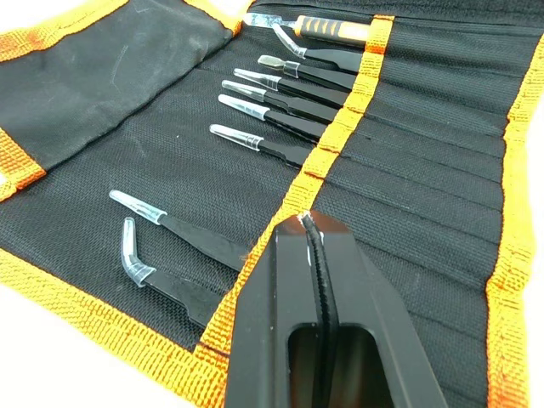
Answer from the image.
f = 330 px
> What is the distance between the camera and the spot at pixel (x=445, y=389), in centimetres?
The camera is 8.0 centimetres from the spot at pixel (x=445, y=389).
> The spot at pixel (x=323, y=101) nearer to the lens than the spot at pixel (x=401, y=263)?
No
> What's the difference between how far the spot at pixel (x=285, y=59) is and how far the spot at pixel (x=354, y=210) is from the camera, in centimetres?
My estimate is 6.4 centimetres.
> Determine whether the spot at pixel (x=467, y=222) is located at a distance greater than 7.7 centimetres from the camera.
Yes
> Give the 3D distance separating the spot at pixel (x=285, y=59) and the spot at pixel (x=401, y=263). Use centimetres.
About 12.6 centimetres.
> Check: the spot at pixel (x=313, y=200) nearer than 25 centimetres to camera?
Yes
